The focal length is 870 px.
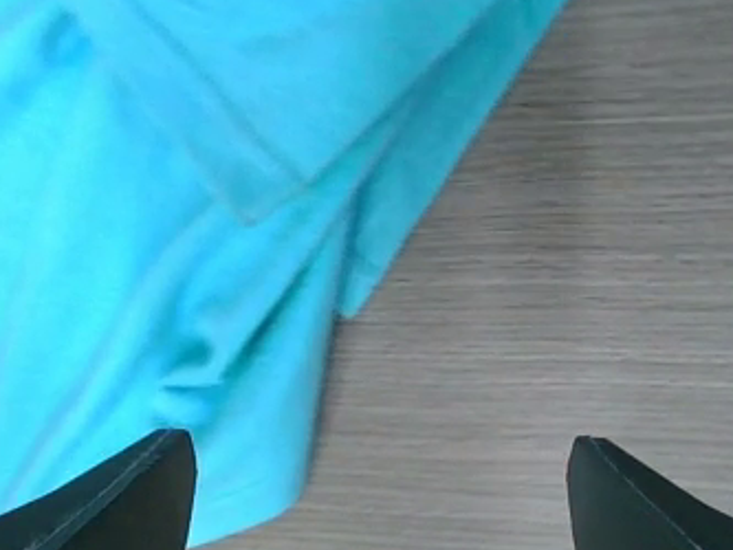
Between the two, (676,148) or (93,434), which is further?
(93,434)

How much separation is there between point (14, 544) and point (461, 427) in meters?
0.184

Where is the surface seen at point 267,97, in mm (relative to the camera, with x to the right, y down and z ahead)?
(-26, -46, 232)

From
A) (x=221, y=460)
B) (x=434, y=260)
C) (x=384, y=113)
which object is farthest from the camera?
(x=221, y=460)

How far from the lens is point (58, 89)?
0.895 feet

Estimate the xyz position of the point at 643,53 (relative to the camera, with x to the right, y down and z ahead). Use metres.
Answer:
(0.071, -0.056, 0.224)

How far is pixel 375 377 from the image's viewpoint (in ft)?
0.874

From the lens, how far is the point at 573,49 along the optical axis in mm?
229

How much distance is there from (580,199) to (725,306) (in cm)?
4.9

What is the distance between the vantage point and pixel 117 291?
28.5 cm

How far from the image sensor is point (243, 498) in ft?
0.919

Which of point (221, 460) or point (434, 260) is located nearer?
point (434, 260)

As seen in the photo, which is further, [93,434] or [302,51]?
[93,434]

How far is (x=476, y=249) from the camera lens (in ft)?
0.814

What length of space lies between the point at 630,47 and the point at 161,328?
16.2 centimetres

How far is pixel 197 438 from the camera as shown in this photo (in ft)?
0.909

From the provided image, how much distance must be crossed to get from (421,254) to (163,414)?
10.0cm

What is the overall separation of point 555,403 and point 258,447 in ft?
0.311

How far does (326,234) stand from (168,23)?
0.236ft

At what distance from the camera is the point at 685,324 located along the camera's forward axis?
0.769ft

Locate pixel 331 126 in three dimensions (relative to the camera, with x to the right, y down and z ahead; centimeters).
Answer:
(-0.9, -3.8, 22.7)

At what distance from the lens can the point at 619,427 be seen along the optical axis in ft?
0.808

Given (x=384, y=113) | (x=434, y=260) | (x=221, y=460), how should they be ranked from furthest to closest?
(x=221, y=460), (x=434, y=260), (x=384, y=113)
